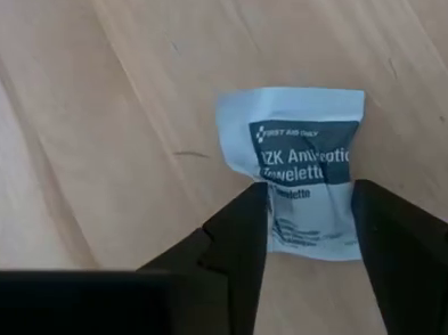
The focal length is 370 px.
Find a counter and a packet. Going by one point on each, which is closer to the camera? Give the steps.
Counter: pixel (79, 60), depth ~ 13.2 cm
Packet: pixel (302, 172), depth ~ 10.8 cm
Depths: 10.8 < 13.2
Closer to the camera: packet
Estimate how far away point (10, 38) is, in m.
0.14
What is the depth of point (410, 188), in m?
0.10
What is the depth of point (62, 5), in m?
0.13
